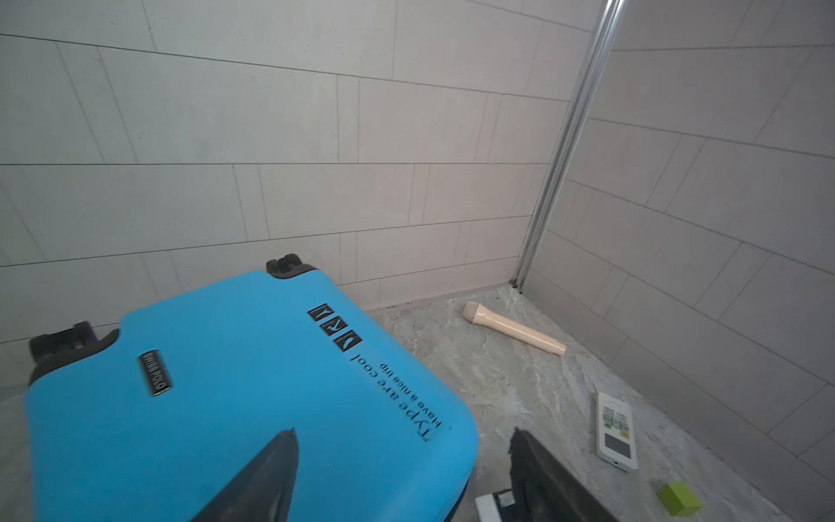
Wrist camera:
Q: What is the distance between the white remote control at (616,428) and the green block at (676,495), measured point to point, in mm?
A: about 102 mm
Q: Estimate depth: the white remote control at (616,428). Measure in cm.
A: about 50.0 cm
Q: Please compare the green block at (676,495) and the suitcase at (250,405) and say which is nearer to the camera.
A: the suitcase
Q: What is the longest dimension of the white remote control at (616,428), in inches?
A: about 4.9 in
